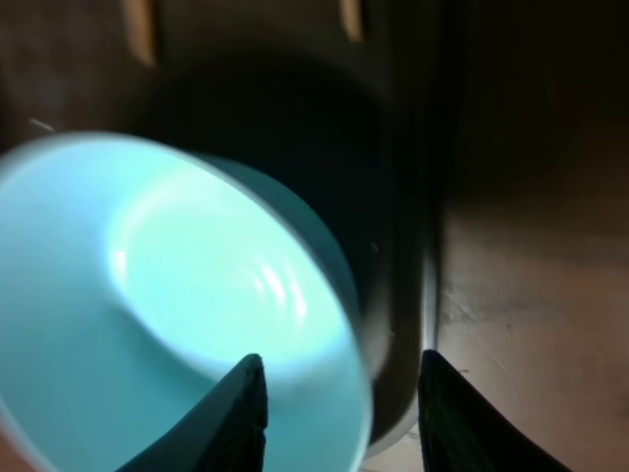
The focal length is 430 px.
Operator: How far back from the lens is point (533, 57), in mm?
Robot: 108 millimeters
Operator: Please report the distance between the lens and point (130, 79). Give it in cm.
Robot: 14.0 centimeters
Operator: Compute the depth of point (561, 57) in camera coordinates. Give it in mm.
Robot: 106 millimeters
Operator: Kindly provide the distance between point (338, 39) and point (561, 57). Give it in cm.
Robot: 5.9 centimeters
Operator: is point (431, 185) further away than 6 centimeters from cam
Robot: Yes
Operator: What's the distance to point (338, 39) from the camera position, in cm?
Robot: 11.9 centimeters
